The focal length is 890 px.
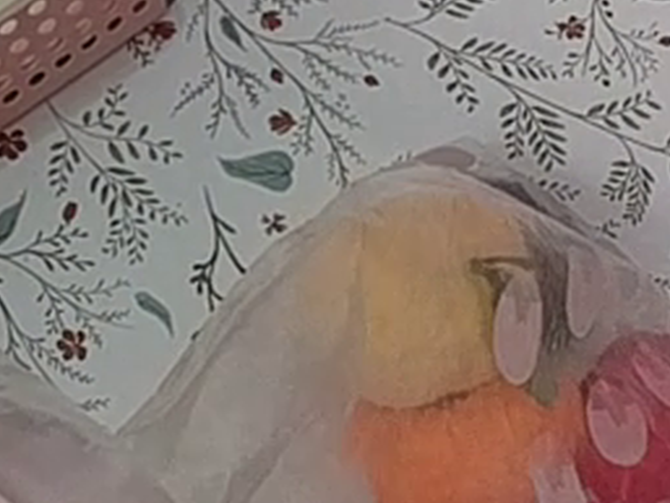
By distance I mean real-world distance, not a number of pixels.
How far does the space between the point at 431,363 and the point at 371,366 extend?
1.9cm

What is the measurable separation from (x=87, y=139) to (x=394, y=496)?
225 mm

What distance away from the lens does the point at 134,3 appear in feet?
1.276

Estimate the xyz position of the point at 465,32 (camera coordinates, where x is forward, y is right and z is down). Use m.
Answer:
(0.420, 0.065, -0.104)

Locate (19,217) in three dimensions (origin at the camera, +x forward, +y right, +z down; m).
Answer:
(0.387, -0.143, -0.014)

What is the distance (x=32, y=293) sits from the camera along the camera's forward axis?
37.5 cm

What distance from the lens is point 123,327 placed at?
37.2 cm

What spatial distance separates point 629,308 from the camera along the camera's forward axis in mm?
317

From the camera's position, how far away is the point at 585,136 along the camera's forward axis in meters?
0.403

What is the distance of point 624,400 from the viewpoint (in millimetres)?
291

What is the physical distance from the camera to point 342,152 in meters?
0.399

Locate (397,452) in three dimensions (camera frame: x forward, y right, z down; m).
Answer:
(0.276, 0.021, 0.063)

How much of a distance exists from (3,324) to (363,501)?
0.614ft

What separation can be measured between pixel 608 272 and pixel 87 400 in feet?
0.707

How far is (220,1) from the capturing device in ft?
1.392

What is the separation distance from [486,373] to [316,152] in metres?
0.156

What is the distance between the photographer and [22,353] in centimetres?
36.7
